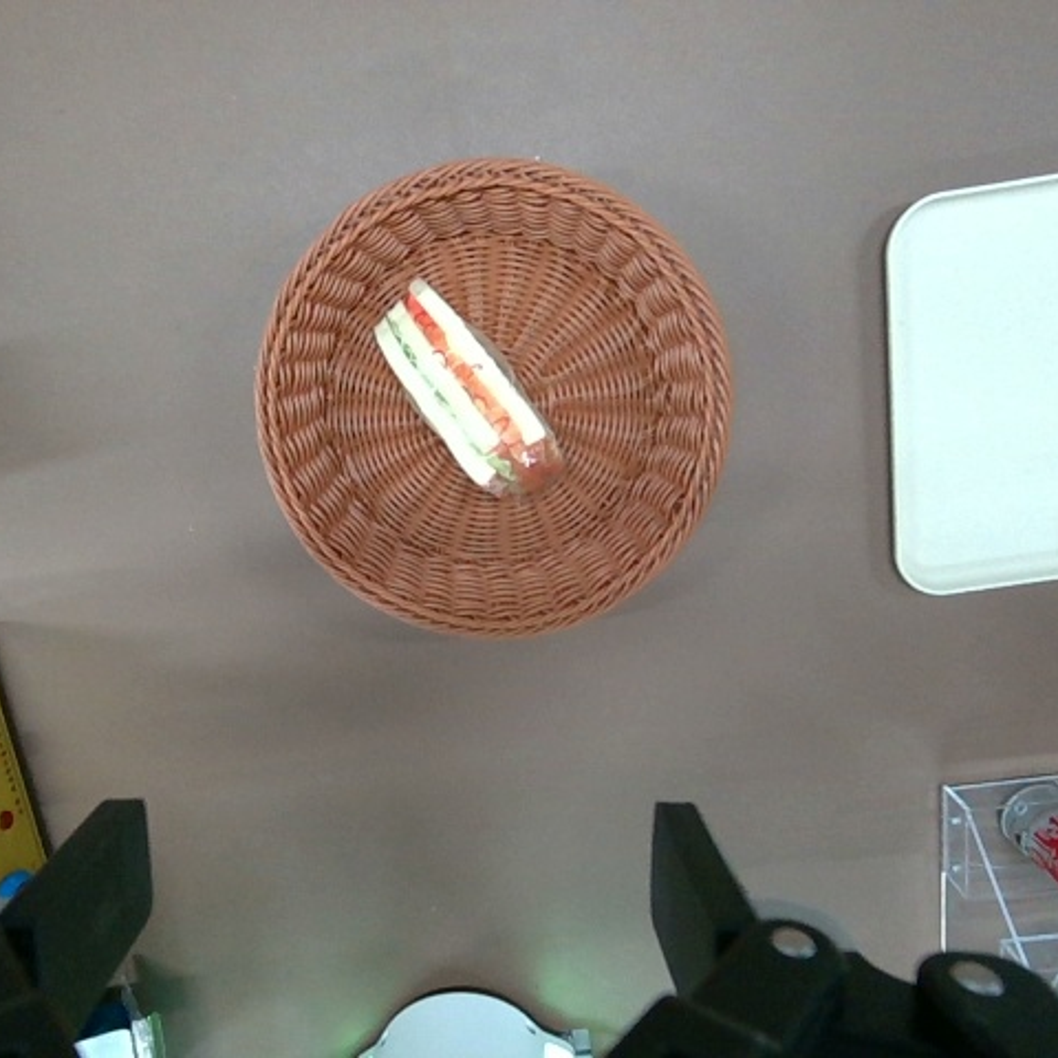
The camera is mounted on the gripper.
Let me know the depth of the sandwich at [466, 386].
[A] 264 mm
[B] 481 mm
B
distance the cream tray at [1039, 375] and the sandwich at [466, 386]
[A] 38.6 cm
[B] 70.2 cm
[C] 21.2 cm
A
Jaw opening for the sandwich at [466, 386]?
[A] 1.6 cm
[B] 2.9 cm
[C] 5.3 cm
C
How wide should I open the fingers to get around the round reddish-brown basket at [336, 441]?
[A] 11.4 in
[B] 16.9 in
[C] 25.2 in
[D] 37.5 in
A
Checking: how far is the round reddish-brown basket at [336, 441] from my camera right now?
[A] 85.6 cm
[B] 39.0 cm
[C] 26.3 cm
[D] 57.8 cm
D
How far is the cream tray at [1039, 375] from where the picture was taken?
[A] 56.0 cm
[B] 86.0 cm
A
